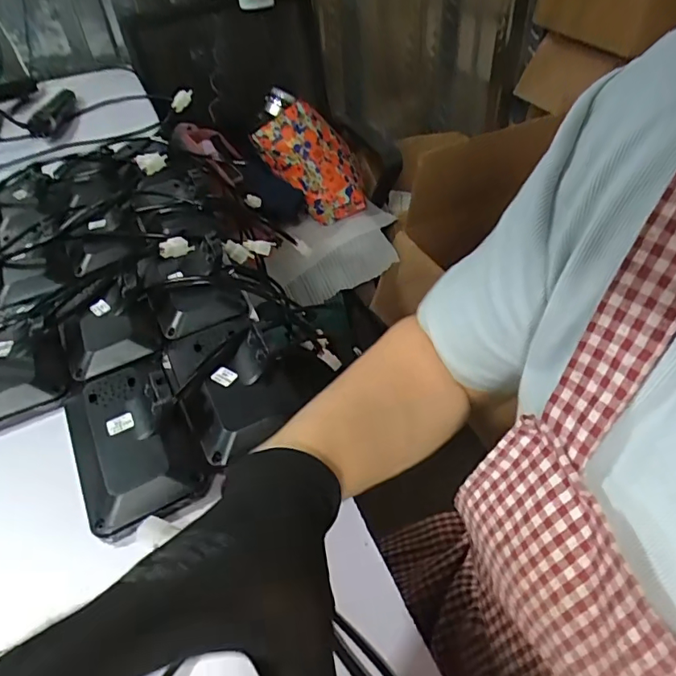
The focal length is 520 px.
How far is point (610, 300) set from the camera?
211mm

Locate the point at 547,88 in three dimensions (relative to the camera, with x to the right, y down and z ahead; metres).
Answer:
(0.542, -0.646, 1.338)

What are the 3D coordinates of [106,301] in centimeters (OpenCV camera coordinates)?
(-24.3, -3.8, 54.4)

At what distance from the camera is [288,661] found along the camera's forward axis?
0.18 metres

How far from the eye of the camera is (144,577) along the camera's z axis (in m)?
0.19

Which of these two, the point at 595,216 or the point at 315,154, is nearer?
the point at 595,216

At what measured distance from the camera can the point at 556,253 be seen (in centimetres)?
24.6

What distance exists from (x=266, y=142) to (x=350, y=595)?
1.01 meters

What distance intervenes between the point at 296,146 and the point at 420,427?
3.103 ft

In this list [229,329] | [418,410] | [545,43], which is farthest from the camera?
[545,43]

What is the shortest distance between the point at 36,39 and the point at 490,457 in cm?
153.8

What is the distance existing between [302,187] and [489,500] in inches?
40.83

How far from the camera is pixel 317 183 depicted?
117.8cm

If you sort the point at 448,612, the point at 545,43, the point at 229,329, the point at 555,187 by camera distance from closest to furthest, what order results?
1. the point at 555,187
2. the point at 448,612
3. the point at 229,329
4. the point at 545,43

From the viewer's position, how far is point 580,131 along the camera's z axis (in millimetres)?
237

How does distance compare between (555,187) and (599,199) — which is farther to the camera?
(555,187)

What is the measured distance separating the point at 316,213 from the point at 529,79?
782 mm

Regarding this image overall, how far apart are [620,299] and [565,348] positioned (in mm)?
48

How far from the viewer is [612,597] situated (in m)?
0.20

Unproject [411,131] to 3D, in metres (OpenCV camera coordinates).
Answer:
(0.231, -0.647, 1.623)

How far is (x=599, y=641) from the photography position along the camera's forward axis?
0.21 meters

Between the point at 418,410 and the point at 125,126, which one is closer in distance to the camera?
the point at 418,410

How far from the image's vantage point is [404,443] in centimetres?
33.0
